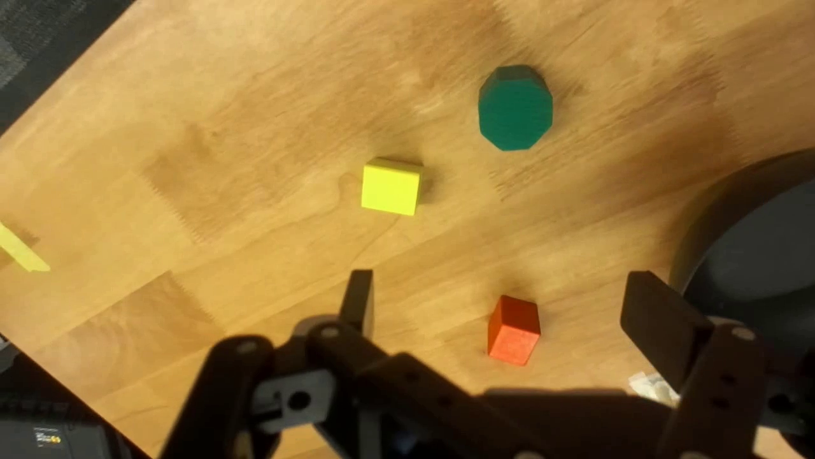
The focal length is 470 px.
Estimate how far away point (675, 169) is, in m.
0.280
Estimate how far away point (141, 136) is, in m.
0.329
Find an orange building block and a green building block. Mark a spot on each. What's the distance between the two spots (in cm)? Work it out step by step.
Orange building block: at (513, 332), depth ~ 31.8 cm
Green building block: at (516, 96), depth ~ 23.7 cm
Difference across the image ~ 13.8 cm
Depth difference = 31.8 - 23.7 = 8.1 cm
Straight-line distance = sqrt(difference across the image**2 + depth difference**2) = sqrt(13.8**2 + 8.1**2) = 16.0 cm
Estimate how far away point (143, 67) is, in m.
0.304
